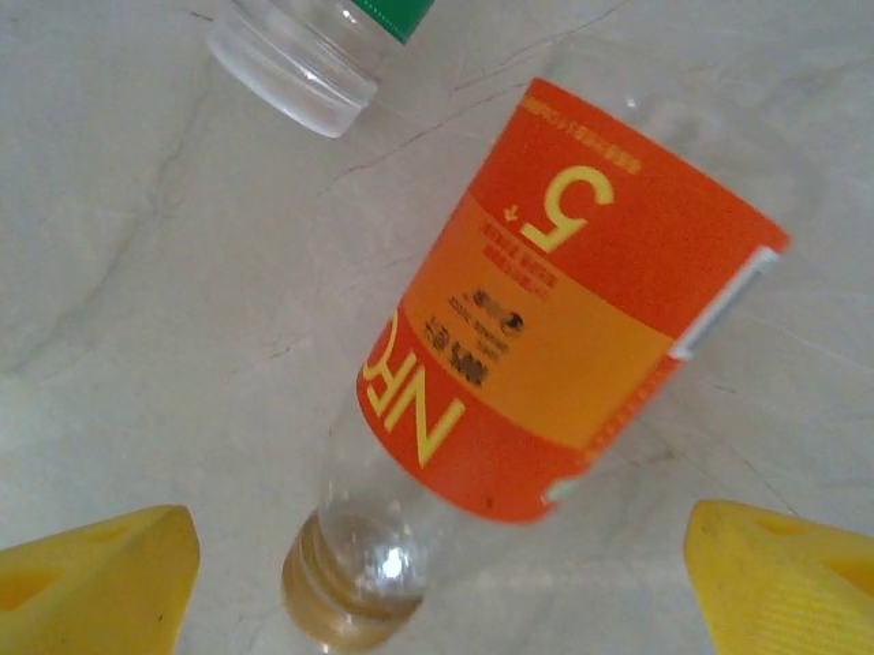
> If I wanted my jaws lined up with the orange-labelled bottle seen at 546,314, how far would I slide sideways? Use cm. Roughly is fine. Write numbers in words.
Right two centimetres
> How much higher or lower than the tool line is the orange-labelled bottle seen at 546,314, as seen by the wrist camera? Use cm. Roughly is fine. Write numbers in words.
Up three centimetres
> what is distance of the orange-labelled bottle seen at 546,314 to the camera
Use cm. Roughly is fine. Write numbers in words.
Nine centimetres
